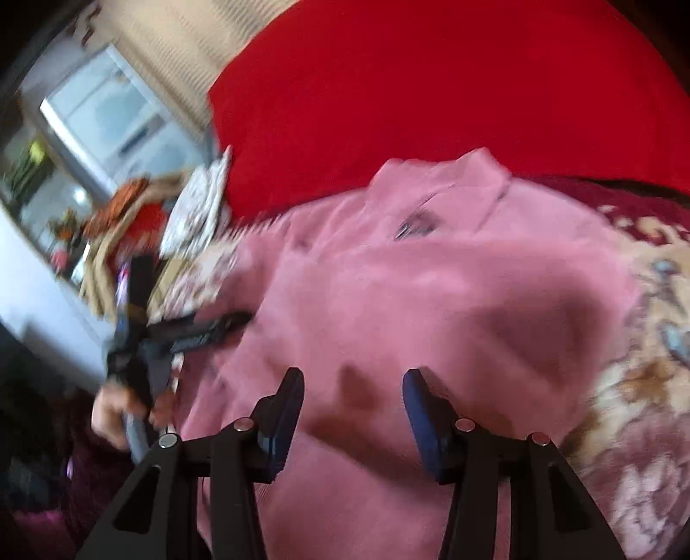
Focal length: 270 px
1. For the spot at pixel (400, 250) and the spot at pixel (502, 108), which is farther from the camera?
spot at pixel (502, 108)
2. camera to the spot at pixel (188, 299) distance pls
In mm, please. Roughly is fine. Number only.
490
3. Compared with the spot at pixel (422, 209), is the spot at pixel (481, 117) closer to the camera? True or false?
False
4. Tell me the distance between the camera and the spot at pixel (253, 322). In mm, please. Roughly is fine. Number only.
234
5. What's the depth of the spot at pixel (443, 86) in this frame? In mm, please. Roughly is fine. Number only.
269
